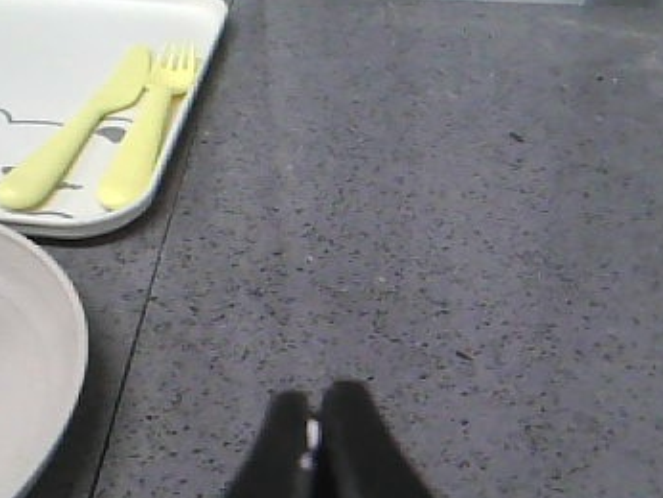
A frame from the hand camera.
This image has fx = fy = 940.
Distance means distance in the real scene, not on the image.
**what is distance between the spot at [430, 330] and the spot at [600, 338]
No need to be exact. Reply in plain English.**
They're about 7 cm apart.

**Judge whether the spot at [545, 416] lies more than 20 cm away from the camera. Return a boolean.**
True

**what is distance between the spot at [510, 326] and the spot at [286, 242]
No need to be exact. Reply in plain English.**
My estimate is 10 cm.

